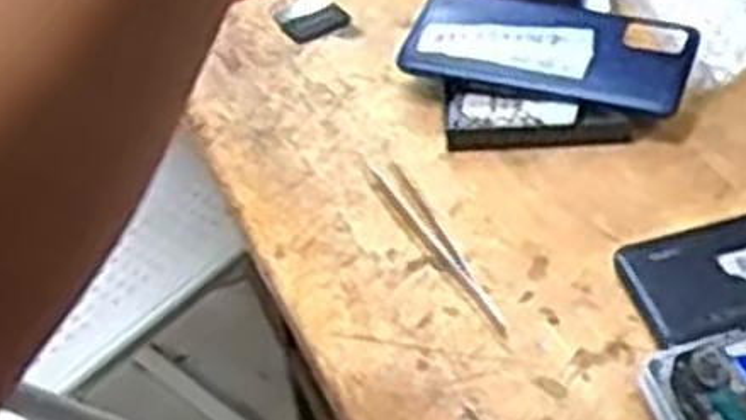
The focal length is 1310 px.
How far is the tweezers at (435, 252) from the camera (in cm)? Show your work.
Opposite edges: (378, 167), (503, 339)
Physical span across the line of sight ≈ 10.7 cm
Apparent span = sqrt((503 - 378)^2 + (339 - 167)^2) = 213 px
Distance from the camera = focal length * physical span / apparent span = 1310 * 10.7 / 213 = 65.8 cm
